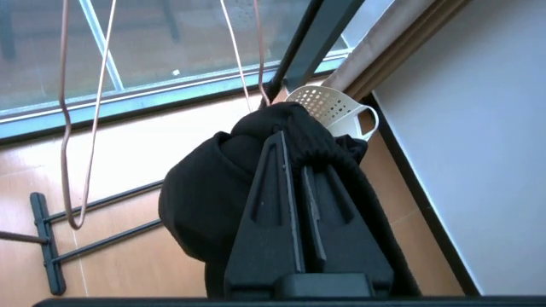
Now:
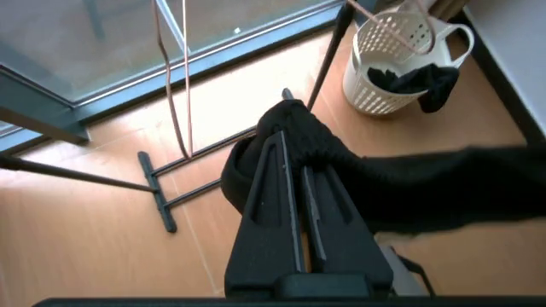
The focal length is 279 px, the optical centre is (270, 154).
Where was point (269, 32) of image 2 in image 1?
[206, 84]
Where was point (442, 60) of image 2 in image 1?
[355, 133]
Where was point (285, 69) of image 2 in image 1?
[216, 121]
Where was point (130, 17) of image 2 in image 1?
[51, 46]
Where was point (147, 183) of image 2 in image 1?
[35, 231]
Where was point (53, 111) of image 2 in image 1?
out of view
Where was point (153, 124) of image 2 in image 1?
[59, 161]
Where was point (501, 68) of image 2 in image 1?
[399, 144]
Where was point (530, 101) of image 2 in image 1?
[420, 174]
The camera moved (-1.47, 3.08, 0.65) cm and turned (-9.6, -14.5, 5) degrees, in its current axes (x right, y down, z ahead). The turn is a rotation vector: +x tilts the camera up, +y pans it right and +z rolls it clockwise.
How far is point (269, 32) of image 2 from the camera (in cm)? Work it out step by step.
In image 1: (206, 84)
Lens distortion: small
Without the rotation = (206, 84) rotated by (9.6, 14.5, -5) degrees = (268, 37)
Shift in y = 37 - 32 = 5 px, too small to triangulate
Estimated depth: about 141.7 cm
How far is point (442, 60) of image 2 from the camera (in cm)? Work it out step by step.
In image 1: (355, 133)
Lens distortion: small
Without the rotation = (355, 133) rotated by (9.6, 14.5, -5) degrees = (440, 67)
Shift in y = 67 - 60 = 7 px, too small to triangulate
Estimated depth: about 113.9 cm
